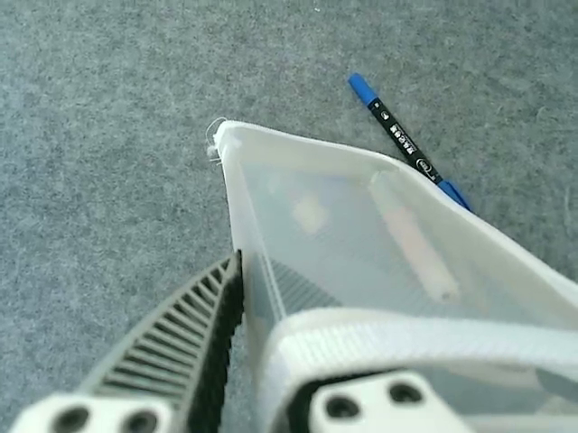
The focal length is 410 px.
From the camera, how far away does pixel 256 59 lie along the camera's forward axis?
320mm

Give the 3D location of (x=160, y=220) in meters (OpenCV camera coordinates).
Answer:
(-0.091, 0.002, 0.293)

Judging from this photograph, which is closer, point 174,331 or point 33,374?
point 174,331

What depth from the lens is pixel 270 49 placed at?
32.1 centimetres

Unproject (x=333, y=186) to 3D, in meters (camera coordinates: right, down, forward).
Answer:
(0.031, -0.021, 0.276)

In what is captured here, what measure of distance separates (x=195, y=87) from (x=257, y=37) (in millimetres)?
64

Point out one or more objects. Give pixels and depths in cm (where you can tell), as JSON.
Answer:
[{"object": "pale pinkish stick", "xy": [417, 253]}, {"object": "translucent white pouch", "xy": [361, 226]}, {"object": "pen", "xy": [404, 139], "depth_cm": 29.9}]

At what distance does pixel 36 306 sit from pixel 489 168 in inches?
13.20

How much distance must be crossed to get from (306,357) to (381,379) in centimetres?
1.5

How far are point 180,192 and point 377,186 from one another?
14.2 centimetres

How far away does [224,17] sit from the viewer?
1.073 feet

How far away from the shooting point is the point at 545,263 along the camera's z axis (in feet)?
0.920

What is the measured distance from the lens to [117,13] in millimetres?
327

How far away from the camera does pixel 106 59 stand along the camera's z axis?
0.319m

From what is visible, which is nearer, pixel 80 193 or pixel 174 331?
pixel 174 331

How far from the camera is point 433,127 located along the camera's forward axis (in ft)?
1.013

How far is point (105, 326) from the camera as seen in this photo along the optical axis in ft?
0.910
